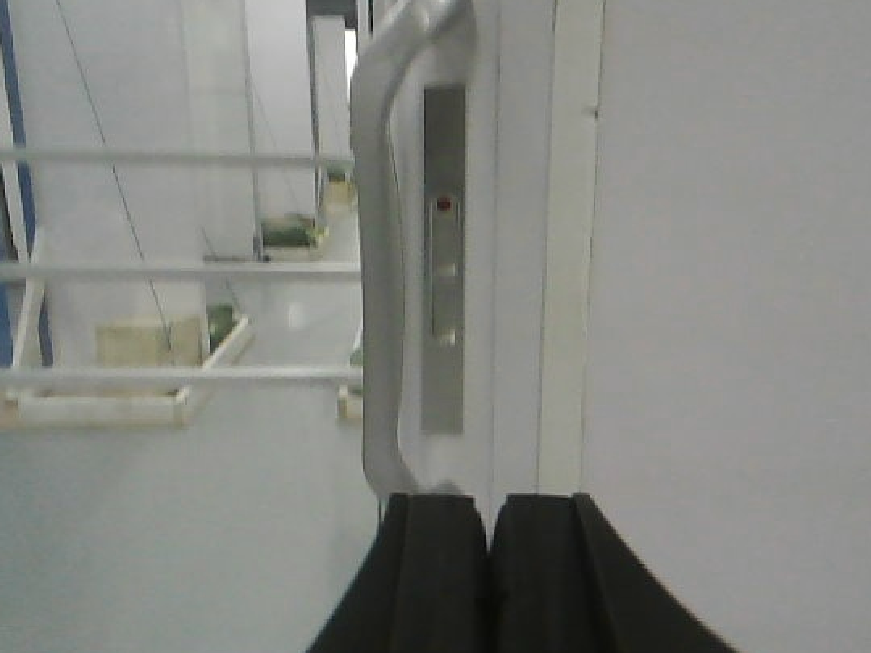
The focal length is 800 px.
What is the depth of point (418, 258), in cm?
48.1
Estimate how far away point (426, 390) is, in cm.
50.6
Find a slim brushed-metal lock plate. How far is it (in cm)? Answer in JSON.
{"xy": [442, 100], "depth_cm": 46.9}
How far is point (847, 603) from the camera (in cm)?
59.4
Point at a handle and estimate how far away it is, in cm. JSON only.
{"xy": [434, 4], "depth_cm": 43.6}
